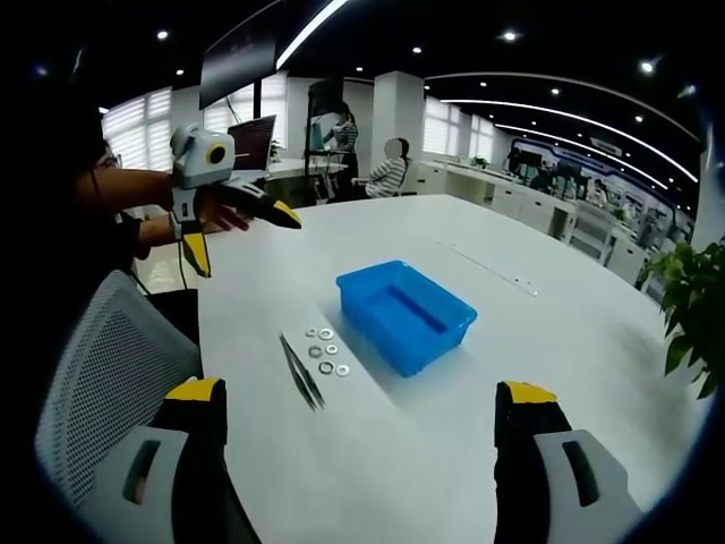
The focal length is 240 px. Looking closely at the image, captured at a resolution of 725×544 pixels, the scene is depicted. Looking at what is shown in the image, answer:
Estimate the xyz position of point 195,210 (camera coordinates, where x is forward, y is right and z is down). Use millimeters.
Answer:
(226, -202, -80)

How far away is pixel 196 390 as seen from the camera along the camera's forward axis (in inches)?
3.11

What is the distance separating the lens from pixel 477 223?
2.623 feet

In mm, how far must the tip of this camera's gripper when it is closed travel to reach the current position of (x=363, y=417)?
119

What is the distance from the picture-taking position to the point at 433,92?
4162mm

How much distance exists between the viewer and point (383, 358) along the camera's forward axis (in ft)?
0.932

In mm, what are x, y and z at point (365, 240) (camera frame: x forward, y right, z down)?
(590, 2, -90)

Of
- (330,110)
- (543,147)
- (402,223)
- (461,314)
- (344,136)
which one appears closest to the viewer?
(461,314)

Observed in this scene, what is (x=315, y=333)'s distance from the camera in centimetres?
31.4

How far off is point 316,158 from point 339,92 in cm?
78.6

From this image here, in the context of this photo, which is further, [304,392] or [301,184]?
[301,184]

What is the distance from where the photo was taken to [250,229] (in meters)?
0.643

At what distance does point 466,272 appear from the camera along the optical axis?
481 mm

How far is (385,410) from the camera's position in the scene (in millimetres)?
221

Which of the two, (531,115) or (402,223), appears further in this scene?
(531,115)

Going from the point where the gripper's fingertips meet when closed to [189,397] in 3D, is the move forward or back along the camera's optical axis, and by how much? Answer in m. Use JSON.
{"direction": "back", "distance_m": 0.053}

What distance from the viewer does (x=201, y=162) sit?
0.205 metres

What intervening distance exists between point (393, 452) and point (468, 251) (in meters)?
0.522

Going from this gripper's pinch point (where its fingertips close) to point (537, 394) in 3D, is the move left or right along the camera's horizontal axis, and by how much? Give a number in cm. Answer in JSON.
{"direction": "right", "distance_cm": 7.3}

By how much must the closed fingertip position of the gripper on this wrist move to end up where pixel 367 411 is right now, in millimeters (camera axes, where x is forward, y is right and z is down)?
(94, -1, 77)

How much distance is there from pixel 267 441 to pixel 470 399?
0.221m

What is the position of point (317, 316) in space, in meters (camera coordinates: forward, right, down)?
(0.345, -0.069, 0.059)

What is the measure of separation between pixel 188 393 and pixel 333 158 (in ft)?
8.282

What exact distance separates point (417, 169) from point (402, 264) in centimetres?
415.2

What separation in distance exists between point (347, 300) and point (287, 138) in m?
4.370

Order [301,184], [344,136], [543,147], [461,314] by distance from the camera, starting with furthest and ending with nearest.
[543,147]
[301,184]
[344,136]
[461,314]

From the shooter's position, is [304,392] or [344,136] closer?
[304,392]
